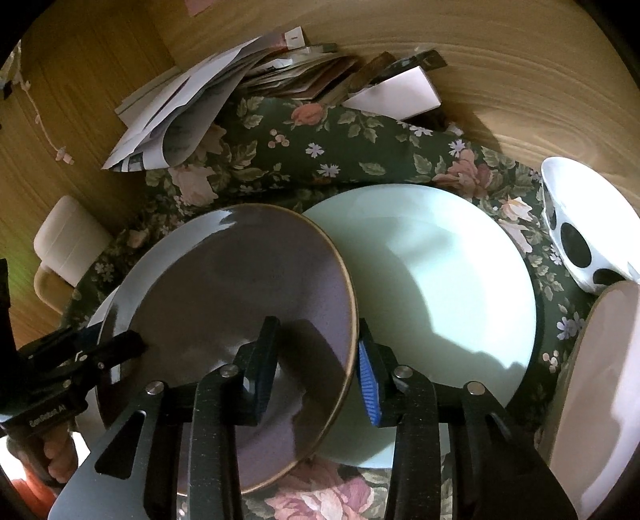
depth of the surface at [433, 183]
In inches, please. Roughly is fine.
~6 in

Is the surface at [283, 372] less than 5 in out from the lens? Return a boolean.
true

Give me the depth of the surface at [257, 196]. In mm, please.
~210 mm

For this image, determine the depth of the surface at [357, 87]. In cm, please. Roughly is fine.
~14 cm

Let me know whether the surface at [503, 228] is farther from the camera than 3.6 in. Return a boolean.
true

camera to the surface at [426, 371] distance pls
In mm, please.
~115 mm

